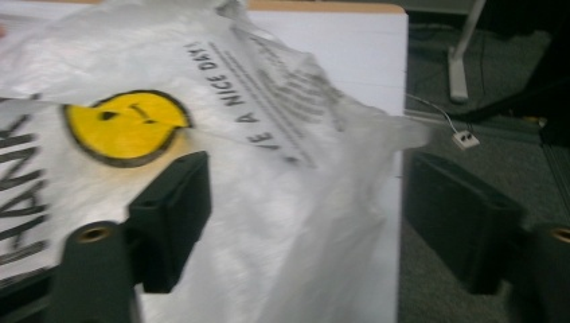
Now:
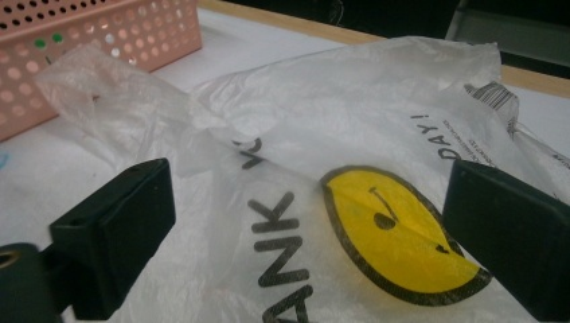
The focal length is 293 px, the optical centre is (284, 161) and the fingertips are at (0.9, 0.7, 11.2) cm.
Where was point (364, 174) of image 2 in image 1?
[131, 96]
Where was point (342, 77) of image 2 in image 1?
[123, 26]
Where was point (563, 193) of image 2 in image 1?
[273, 79]
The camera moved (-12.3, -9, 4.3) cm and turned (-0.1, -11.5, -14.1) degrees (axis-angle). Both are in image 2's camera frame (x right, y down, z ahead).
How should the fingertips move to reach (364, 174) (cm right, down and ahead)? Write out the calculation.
Same point in image 1: (131, 96)
Lens distortion: small
With the camera's turn undone = (131, 96) rotated by (0.1, 11.5, 14.1) degrees = (217, 74)
Disparity in x = 217 - 364 = -147 px
Pixels from centre = 217 - 284 = -67 px
Depth = (focal length * move right - pixels from centre * move ahead) / disparity = (293 * (-12.3) - (-67) * 4.3) / (-147) = (-3603.9 - (-288.1)) / (-147) = -3315.8 / (-147) = 22.6 cm
Right of the camera = (x - centre x) * depth / focal length = (364 - 284) * 22.6 / 293 = 6.2 cm
Down from the camera = (y - centre y) * depth / focal length = (174 - 161) * 22.6 / 293 = 1.0 cm
From the fingertips = (right, down, depth) - fingertips = (6.2, 1.0, 22.6) - (0.9, 0.7, 11.2) = (5.3, 0.3, 11.4) cm
Is that point where the fingertips would close? no
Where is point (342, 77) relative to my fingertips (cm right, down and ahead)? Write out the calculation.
Same point in image 1: (123, 26)
Lens distortion: small
With the camera's turn undone = (123, 26) rotated by (0.1, 11.5, 14.1) degrees = (226, 9)
Disparity in x = 226 - 342 = -116 px
Pixels from centre = 226 - 284 = -58 px
Depth = (focal length * move right - pixels from centre * move ahead) / disparity = (293 * (-12.3) - (-58) * 4.3) / (-116) = (-3603.9 - (-249.4)) / (-116) = -3354.5 / (-116) = 28.9 cm
Right of the camera = (x - centre x) * depth / focal length = (342 - 284) * 28.9 / 293 = 5.7 cm
Down from the camera = (y - centre y) * depth / focal length = (77 - 161) * 28.9 / 293 = -8.3 cm
From the fingertips = (right, down, depth) - fingertips = (5.7, -8.3, 28.9) - (0.9, 0.7, 11.2) = (4.8, -9.0, 17.7) cm
Is that point where the fingertips would close? no
